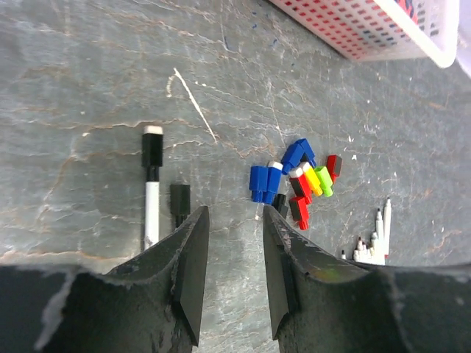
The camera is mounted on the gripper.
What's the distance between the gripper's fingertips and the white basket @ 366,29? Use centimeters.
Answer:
approximately 24.6 cm
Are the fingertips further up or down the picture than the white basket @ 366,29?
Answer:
down
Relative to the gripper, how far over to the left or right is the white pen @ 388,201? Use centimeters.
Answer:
right 21.6 cm
